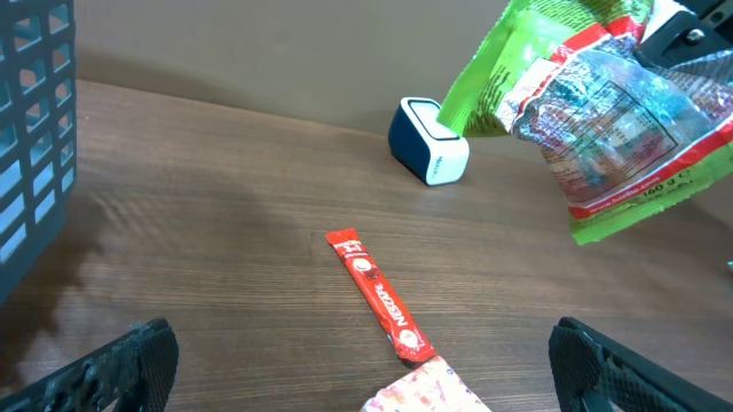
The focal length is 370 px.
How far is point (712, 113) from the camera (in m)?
0.17
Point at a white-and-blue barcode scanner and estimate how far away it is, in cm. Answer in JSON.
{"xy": [428, 148], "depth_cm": 51.8}
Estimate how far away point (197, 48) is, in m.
0.52
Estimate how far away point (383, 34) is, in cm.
55.6
